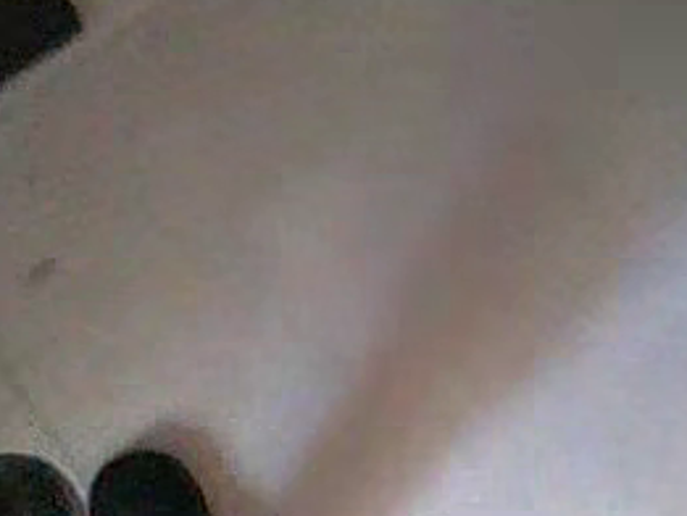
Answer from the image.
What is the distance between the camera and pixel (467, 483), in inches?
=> 23.9 in
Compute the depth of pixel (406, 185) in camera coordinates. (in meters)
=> 0.630 m
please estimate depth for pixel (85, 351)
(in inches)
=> 24.1 in
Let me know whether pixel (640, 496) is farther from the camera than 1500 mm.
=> no
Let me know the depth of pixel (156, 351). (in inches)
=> 24.1 in
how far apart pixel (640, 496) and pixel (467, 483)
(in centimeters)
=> 10.2 cm
